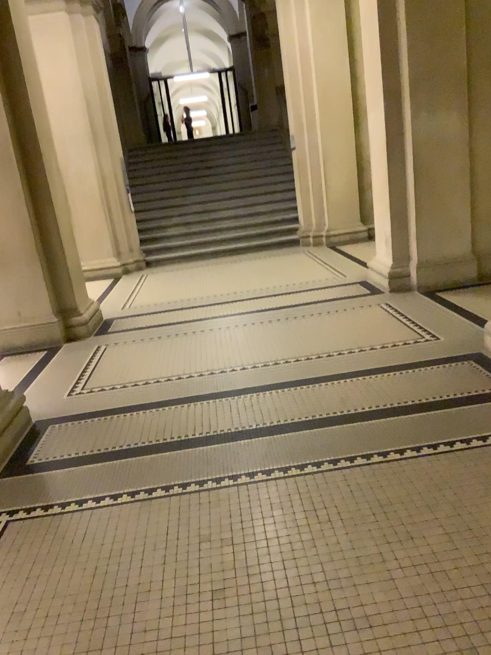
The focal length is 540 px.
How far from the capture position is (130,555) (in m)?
2.12

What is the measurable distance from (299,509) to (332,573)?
0.39 meters

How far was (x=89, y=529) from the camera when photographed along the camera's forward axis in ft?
7.59

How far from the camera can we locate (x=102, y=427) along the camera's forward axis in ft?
10.8

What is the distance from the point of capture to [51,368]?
14.5 feet

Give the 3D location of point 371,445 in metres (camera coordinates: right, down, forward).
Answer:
(0.62, 0.61, 2.67)

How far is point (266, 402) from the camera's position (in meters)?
3.33

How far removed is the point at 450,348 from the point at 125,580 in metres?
2.72

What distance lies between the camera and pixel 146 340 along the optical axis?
4.91m

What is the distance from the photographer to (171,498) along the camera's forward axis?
2.47 m

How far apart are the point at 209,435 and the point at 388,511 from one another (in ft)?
3.76

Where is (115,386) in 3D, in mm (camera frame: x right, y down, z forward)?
(-925, 472, 3895)

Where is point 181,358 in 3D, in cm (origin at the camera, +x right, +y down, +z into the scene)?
(-50, 30, 433)

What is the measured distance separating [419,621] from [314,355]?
2.46 metres

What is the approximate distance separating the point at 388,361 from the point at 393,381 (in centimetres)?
37

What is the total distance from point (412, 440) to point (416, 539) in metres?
0.73

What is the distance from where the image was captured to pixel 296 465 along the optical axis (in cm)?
260

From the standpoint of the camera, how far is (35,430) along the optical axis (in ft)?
11.0
